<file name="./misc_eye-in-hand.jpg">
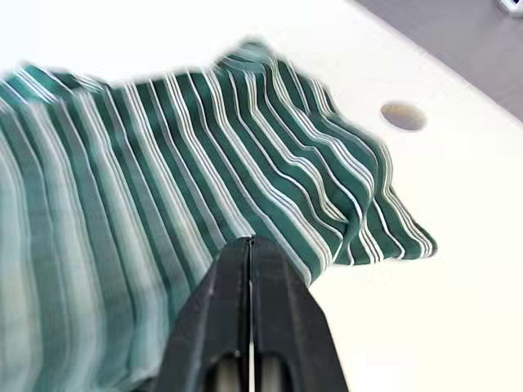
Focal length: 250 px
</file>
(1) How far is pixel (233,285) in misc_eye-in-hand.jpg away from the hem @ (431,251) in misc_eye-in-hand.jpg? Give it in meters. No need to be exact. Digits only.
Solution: 0.21
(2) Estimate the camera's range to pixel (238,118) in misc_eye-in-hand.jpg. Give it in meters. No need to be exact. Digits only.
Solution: 0.24
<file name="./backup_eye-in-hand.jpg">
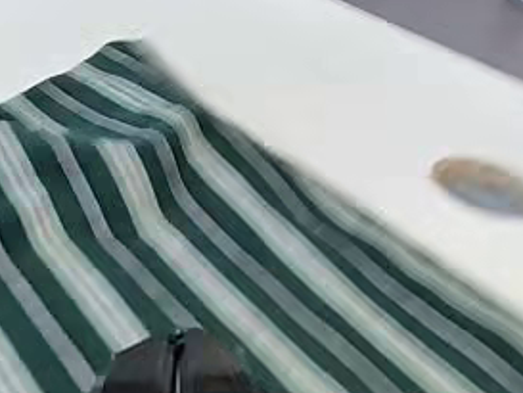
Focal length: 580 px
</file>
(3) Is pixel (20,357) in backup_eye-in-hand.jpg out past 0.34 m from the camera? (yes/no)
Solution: No
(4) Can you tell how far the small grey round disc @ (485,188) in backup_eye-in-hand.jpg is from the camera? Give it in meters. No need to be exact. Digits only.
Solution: 0.30
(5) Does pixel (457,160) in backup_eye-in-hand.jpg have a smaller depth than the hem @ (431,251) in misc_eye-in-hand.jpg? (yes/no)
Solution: No
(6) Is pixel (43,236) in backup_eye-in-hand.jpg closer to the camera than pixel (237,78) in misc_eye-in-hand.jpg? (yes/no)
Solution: Yes
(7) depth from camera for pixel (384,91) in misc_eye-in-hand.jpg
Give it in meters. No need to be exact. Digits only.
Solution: 0.31
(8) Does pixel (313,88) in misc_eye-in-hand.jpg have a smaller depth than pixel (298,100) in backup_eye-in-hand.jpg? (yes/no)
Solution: Yes
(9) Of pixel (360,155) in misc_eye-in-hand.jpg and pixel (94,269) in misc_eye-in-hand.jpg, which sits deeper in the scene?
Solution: pixel (360,155) in misc_eye-in-hand.jpg
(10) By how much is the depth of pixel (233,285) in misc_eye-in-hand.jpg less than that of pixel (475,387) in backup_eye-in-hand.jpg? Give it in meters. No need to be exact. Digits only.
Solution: 0.13
